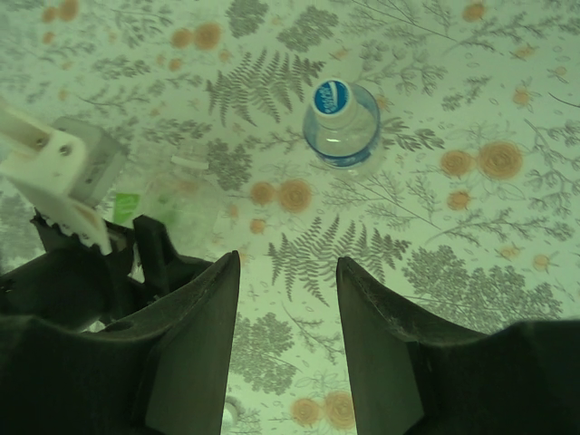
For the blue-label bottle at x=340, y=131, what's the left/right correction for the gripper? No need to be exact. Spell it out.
Thirty-seven millimetres right
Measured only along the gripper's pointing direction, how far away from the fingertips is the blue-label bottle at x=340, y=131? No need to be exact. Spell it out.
One hundred thirty-eight millimetres
